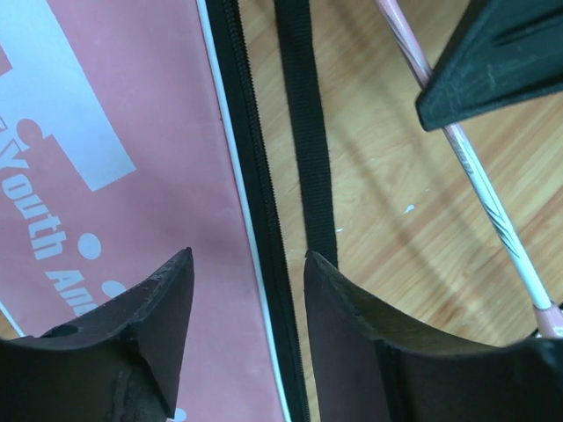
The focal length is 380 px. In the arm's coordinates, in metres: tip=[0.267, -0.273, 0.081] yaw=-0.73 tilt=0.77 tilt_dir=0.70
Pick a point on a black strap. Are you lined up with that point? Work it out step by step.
Black strap: at (298, 63)
Where the gripper would land, going straight down: (232, 229)
Gap right in the image ≈ 0.035 m
Gap up in the image ≈ 0.092 m
Image right, in the arm's axes = (cos(yaw), sin(yaw)) = (cos(-0.73), sin(-0.73)) = (0.745, -0.667)
Image up, in the arm's axes = (-sin(yaw), cos(yaw)) = (0.667, 0.745)
Move = gap right * image right + gap up * image up = 0.035 * (0.745, -0.667) + 0.092 * (0.667, 0.745) = (0.087, 0.045) m
New position = tip + move = (0.267, -0.273) + (0.087, 0.045) = (0.354, -0.228) m
Distance to move = sqrt(0.087^2 + 0.045^2) = 0.098 m
Lined up (within 0.02 m)? 0.098 >= 0.02, so no
